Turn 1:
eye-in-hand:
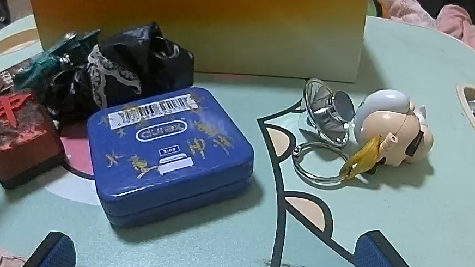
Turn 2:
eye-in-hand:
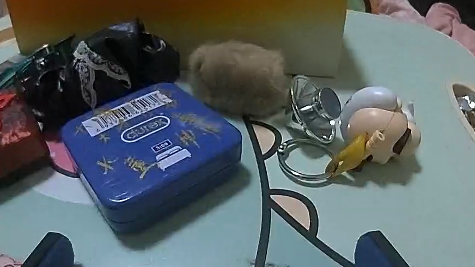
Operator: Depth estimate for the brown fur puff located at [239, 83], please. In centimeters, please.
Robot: 17.3 cm
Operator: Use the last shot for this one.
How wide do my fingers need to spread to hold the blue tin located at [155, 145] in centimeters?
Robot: 6.6 cm
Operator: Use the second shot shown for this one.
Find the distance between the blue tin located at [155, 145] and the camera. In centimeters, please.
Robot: 13.5 cm
